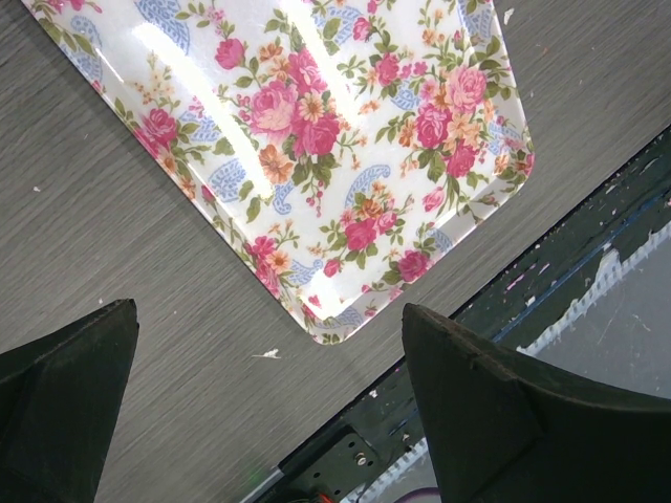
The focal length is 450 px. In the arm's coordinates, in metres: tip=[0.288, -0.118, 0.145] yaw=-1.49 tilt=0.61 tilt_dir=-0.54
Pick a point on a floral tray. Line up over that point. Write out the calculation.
Floral tray: pixel (323, 112)
Spot straight below the gripper: (186, 206)
Offset right in the picture ≈ 0.083 m
Offset up in the picture ≈ 0.049 m
Picture right, in the arm's axes = (cos(yaw), sin(yaw)) = (cos(-1.49), sin(-1.49)) = (0.081, -0.997)
Picture up, in the arm's axes = (-sin(yaw), cos(yaw)) = (0.997, 0.081)
Move = offset right × picture right + offset up × picture up = 0.083 × (0.081, -0.997) + 0.049 × (0.997, 0.081) = (0.056, -0.079) m
Target = tip + move = (0.288, -0.118) + (0.056, -0.079) = (0.344, -0.197) m
Length of the move = √(0.056² + (-0.079)²) = 0.097 m
Lined up before moving (within 0.02 m)? 0.097 ≥ 0.02, so no
